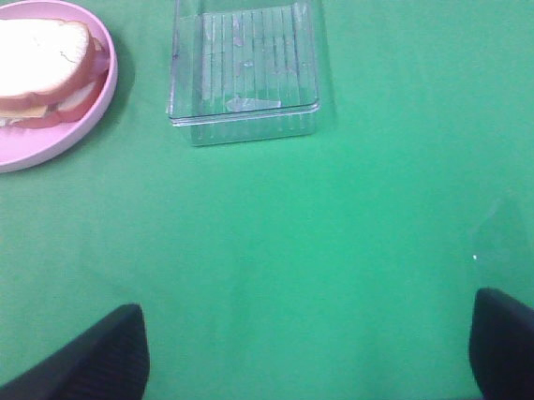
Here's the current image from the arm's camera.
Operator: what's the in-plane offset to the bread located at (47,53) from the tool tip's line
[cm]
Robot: Getting the TCP in line with the bread located at (47,53) takes 23.4 cm left and 4.9 cm up.
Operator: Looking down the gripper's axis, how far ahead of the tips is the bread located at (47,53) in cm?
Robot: The fingertips would draw even with the bread located at (47,53) after a forward move of 38.1 cm.
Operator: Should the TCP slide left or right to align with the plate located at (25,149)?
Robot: For alignment with the plate located at (25,149), the direction of travel is left.
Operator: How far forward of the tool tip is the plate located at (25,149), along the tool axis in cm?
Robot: In the pointing direction, the distance still to close between the jaws and the plate located at (25,149) is 33.5 cm.
